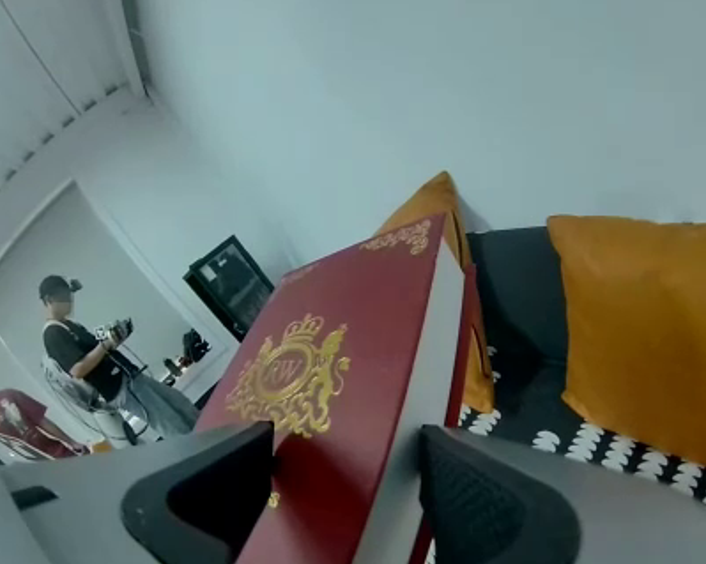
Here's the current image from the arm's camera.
The red cover at pixel (317,434) lies at roughly nine centimetres from the camera.
Point (565,246) sits thirty-two centimetres from the camera.
The camera depth at point (400,278) is eleven centimetres.
The depth gap between point (305,326) and the farther point (250,117) is ninety-five centimetres.
Seen from the camera, point (280,492) lies at a depth of eight centimetres.
A string stretched from point (305,326) to the red cover at pixel (317,434) would measure five centimetres.
